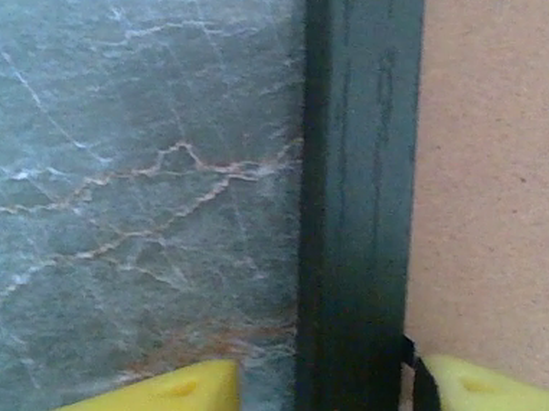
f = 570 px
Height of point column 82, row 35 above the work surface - 0 millimeters.
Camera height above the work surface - 94 millimeters.
